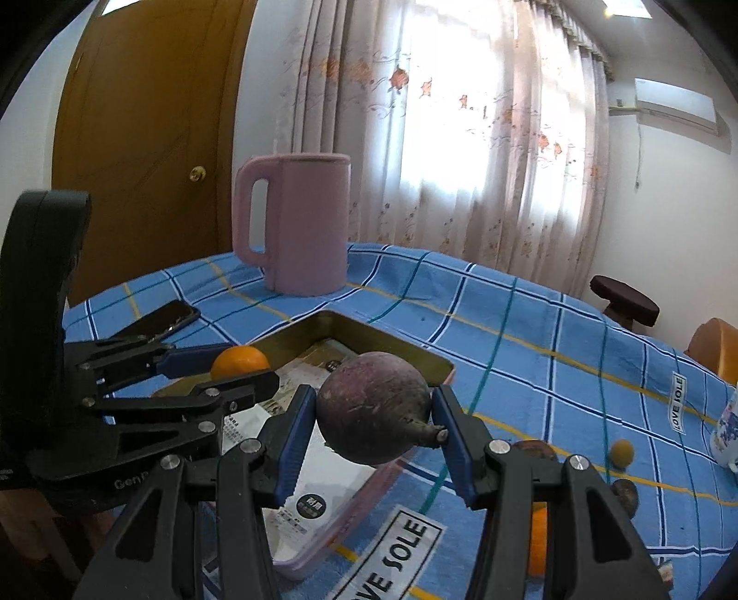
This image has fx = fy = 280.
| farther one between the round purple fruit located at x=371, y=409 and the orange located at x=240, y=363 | orange |
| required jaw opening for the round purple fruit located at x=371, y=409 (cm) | 4.9 |
